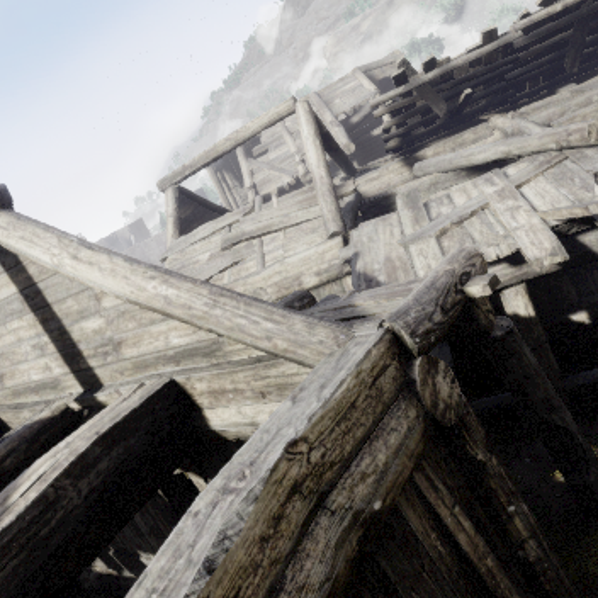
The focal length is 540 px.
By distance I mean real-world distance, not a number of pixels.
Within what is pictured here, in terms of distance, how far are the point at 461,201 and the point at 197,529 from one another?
9.10m

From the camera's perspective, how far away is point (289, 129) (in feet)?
87.6

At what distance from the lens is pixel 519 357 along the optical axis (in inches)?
251

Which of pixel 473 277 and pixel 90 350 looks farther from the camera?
pixel 90 350

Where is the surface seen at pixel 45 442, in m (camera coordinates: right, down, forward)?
(-3.04, 1.69, 6.28)

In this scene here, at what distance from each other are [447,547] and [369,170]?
16171 mm

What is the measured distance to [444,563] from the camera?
4089 millimetres

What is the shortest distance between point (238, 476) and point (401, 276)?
22.2 ft

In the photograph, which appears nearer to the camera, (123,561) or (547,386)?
(547,386)

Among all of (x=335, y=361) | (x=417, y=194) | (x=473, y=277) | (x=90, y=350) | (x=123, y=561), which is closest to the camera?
(x=335, y=361)

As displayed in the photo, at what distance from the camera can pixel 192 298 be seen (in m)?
4.88

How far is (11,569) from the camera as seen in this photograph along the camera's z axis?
3.85m

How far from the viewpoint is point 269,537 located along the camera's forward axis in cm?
289

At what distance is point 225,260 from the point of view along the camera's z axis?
13.0 metres

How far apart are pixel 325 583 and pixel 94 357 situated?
418 centimetres

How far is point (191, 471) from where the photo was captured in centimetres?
619

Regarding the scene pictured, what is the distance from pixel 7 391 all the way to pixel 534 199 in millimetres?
8910

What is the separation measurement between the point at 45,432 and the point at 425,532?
14.7ft

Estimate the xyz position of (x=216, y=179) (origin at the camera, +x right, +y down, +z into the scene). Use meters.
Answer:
(-4.67, -6.71, 29.33)

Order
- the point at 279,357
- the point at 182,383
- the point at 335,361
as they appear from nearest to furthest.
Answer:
1. the point at 335,361
2. the point at 279,357
3. the point at 182,383

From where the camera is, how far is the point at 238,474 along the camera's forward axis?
3092 mm

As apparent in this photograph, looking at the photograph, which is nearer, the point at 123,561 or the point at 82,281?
the point at 82,281

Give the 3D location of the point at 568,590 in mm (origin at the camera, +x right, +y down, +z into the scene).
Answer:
(2210, 2421, 5233)
